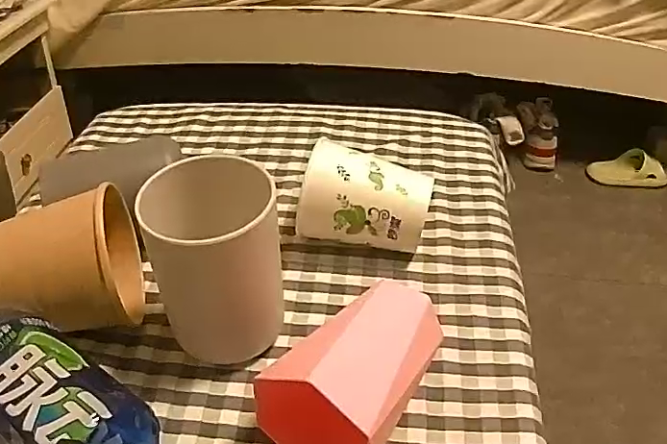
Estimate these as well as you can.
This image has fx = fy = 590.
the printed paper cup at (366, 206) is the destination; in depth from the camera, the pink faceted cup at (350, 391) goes farther
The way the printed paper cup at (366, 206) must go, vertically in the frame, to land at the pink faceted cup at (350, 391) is down.
